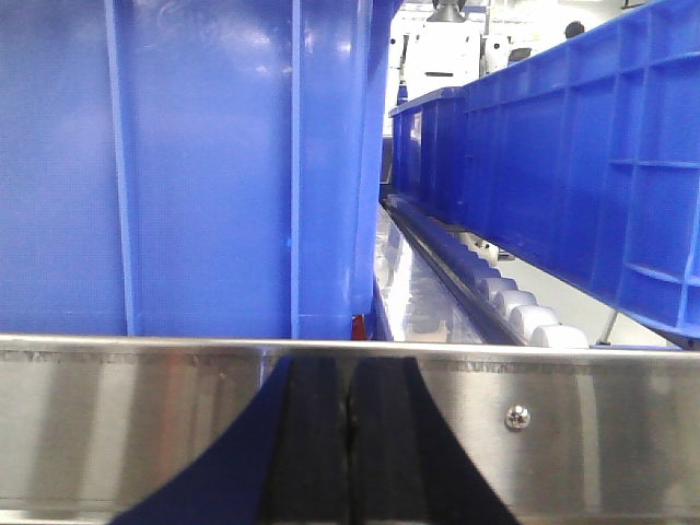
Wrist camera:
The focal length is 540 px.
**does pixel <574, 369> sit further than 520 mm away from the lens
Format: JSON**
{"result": false}

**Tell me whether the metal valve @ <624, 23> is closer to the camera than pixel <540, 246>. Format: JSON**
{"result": null}

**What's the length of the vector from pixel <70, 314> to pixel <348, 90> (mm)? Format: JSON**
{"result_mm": 151}

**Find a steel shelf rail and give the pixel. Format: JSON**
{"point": [132, 428]}

